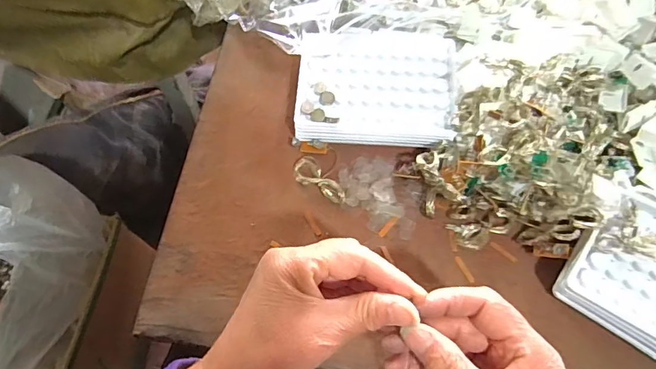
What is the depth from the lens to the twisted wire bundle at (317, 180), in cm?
36.6
